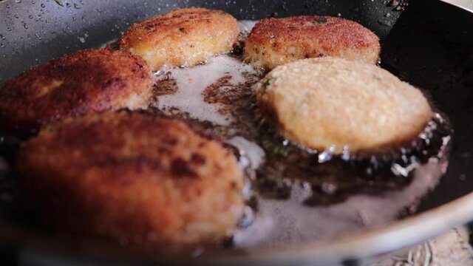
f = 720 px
Taking its longest dimension, the round flat patty seen at (133,180) measures about 8.0 cm.
